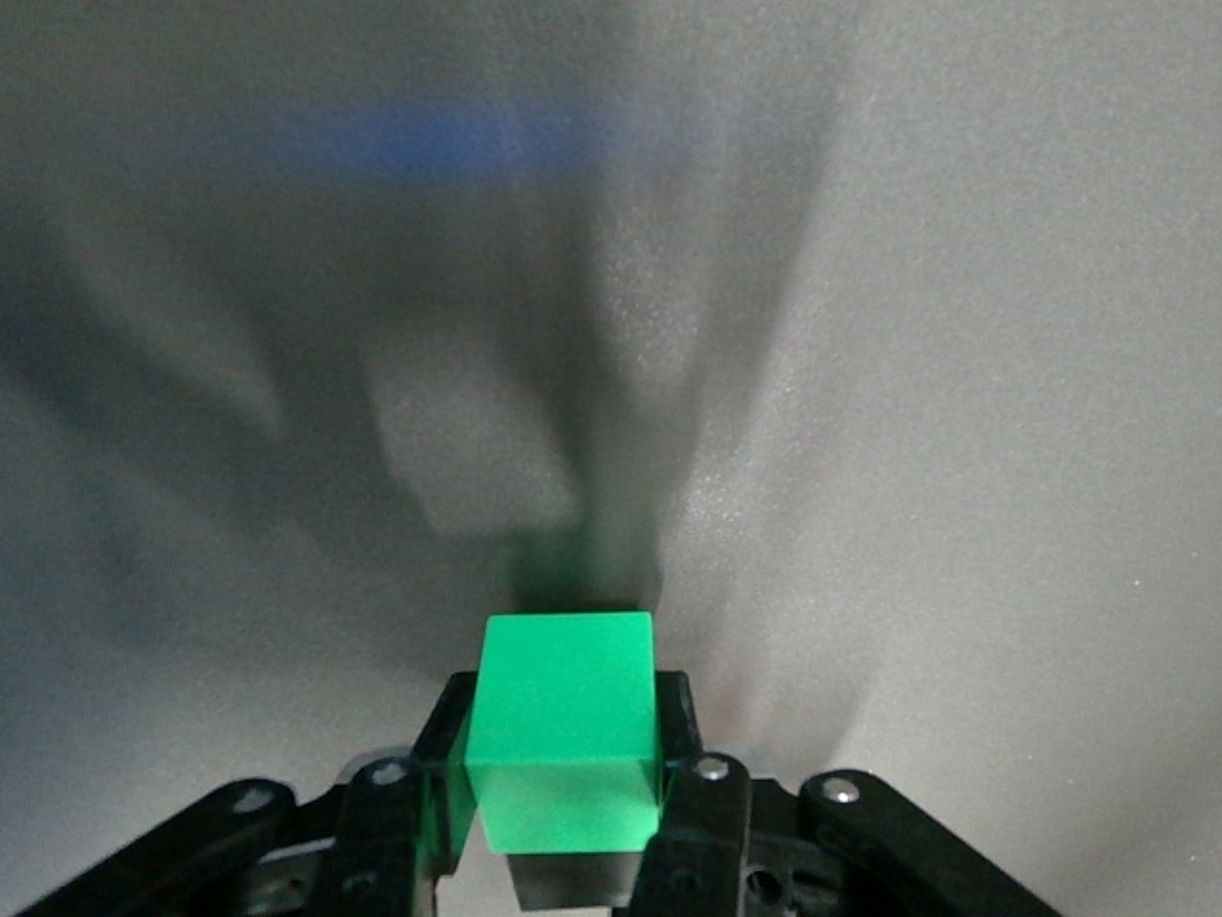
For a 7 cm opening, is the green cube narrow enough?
Yes.
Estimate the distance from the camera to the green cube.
Approx. 13.2 cm.
